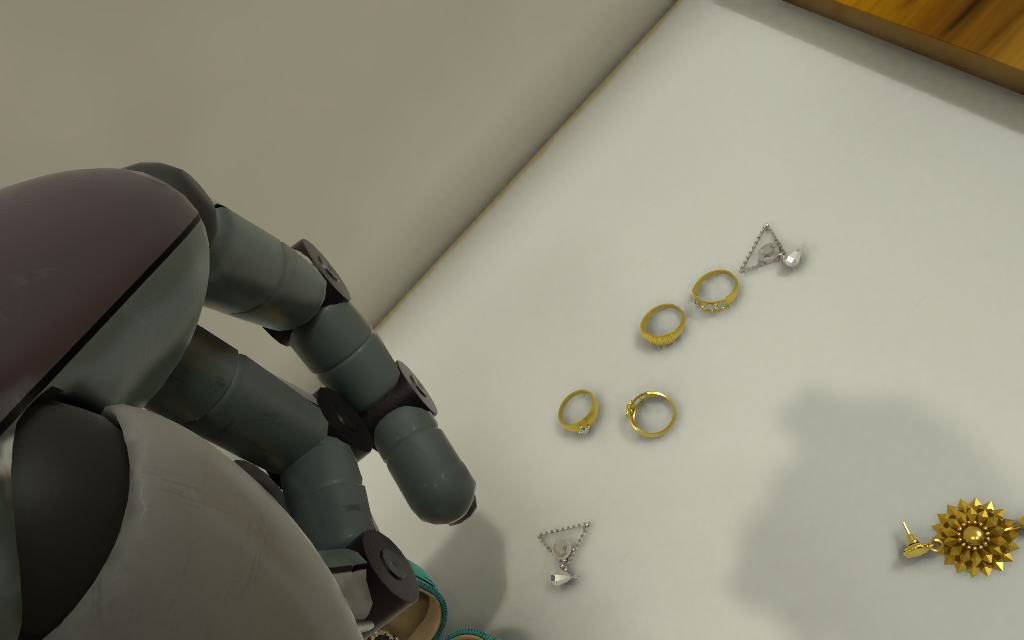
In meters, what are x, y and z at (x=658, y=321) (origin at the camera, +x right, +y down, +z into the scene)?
(0.069, 0.001, 0.433)

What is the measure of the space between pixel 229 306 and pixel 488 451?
0.312 m

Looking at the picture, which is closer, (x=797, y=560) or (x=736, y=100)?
(x=797, y=560)

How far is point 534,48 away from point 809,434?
0.254 m

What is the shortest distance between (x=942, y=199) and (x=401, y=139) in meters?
0.262

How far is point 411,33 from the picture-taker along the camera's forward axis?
0.453 m

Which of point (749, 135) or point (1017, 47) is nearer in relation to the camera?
point (1017, 47)

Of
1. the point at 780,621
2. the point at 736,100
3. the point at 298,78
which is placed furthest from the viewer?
the point at 736,100

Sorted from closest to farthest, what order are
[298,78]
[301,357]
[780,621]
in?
[301,357]
[780,621]
[298,78]

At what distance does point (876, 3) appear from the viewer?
0.427 m

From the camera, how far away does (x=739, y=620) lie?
1.150ft

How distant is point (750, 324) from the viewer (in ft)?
1.333

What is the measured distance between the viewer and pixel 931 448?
341 millimetres

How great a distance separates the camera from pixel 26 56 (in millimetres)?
371

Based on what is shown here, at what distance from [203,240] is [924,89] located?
0.383 metres

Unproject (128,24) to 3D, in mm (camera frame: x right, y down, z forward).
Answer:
(-161, -124, 384)

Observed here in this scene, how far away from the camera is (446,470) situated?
17.9cm

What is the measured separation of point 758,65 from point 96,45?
1.029 feet

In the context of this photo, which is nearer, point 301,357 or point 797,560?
point 301,357

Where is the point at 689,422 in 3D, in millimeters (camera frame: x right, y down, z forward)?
(78, 45, 400)

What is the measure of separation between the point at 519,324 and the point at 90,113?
223 mm

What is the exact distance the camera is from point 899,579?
327mm

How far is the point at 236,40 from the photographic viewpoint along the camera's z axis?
1.348ft
